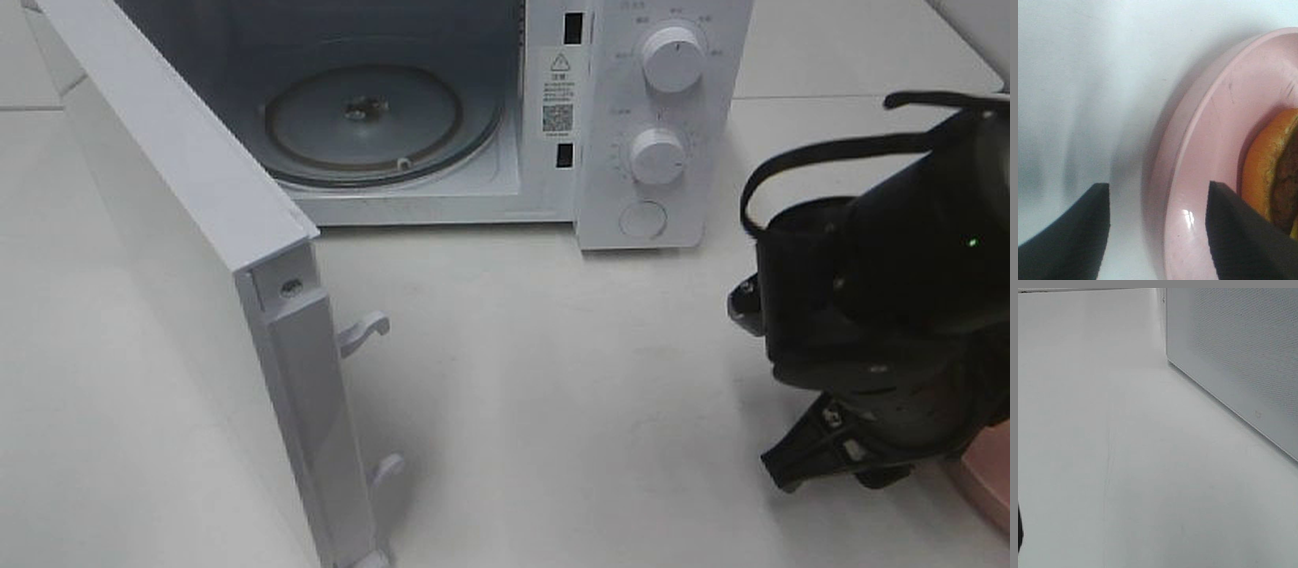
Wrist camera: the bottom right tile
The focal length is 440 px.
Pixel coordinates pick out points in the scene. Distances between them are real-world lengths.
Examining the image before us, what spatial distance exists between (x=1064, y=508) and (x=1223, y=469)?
0.132 m

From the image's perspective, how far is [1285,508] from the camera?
334 mm

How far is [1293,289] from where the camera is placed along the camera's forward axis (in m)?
0.277

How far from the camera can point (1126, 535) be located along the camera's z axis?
1.066ft

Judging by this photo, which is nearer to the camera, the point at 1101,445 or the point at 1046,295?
the point at 1101,445

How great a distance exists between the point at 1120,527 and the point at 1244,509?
0.314 feet

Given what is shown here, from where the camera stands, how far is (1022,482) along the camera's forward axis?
36.3 centimetres

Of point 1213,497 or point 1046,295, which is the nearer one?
point 1213,497

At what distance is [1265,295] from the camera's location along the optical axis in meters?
0.302

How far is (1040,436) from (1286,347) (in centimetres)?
22.8

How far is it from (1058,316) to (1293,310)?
0.335 metres

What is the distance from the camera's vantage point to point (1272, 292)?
0.964 ft

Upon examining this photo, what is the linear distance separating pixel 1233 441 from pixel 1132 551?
13.6cm

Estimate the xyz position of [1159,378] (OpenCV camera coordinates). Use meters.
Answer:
(0.002, -0.051, 0.455)

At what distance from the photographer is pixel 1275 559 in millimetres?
306

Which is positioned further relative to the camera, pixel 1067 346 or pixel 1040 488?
pixel 1067 346

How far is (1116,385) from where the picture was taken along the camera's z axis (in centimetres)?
45.0

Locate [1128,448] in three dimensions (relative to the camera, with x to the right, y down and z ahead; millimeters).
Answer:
(-26, 18, 387)

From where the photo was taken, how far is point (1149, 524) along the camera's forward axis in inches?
13.01

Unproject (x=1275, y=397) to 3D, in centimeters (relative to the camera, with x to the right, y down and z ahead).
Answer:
(9.1, -2.4, 34.1)

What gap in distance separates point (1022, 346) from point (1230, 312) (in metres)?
0.261
